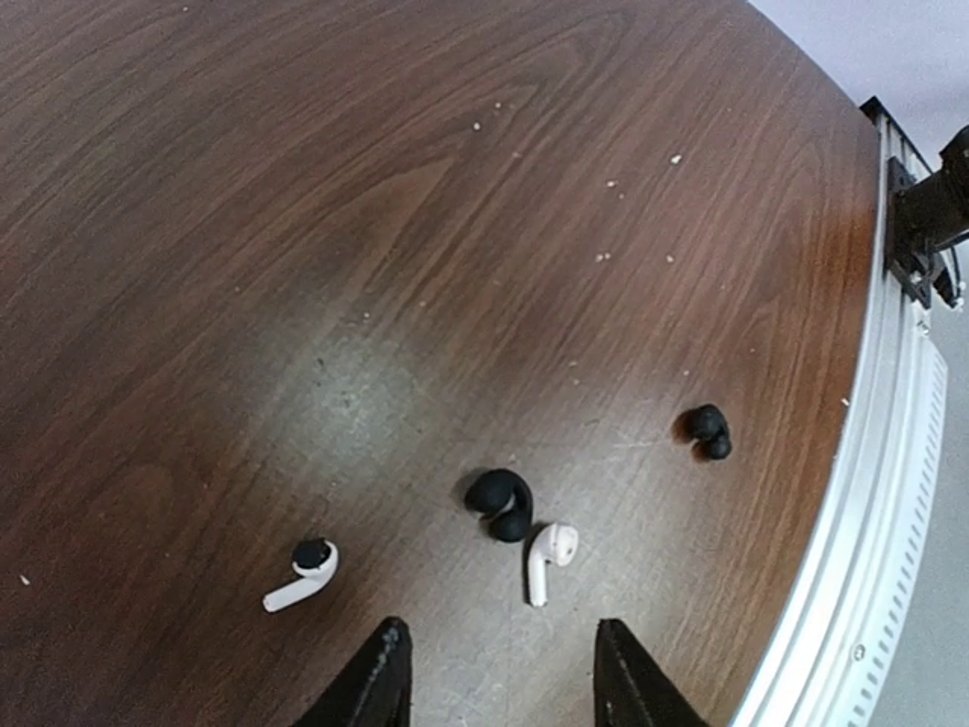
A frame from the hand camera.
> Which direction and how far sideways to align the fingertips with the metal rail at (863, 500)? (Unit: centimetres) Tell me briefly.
Approximately 22.5 cm to the right.
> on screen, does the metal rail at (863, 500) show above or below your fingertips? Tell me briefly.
The metal rail at (863, 500) appears above the fingertips in the shot.
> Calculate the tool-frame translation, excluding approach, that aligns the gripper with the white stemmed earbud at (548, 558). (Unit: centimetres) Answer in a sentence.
The gripper should go 1.7 cm to the right and 4.7 cm down.
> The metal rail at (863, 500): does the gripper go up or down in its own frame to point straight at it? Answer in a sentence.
For pointing at the metal rail at (863, 500), the required vertical shift in the tool frame is down.
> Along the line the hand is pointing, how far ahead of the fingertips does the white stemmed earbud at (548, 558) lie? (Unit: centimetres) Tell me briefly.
Looks like 7.4 cm.
